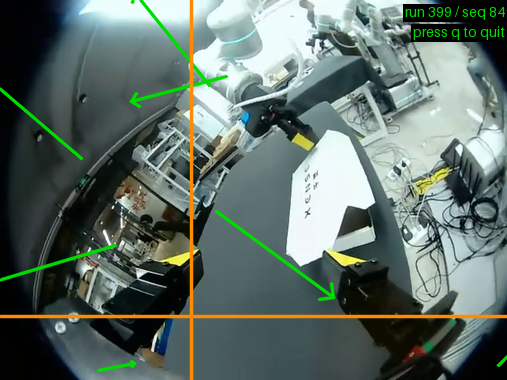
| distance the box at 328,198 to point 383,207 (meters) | 0.11 |
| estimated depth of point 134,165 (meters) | 2.76 |
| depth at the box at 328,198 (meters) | 0.22 |
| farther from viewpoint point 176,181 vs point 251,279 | point 176,181 |
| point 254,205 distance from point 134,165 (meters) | 3.52 |
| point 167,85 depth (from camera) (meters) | 3.20 |
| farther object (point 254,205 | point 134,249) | point 134,249 |
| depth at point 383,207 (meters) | 0.22 |
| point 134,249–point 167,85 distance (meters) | 5.28 |
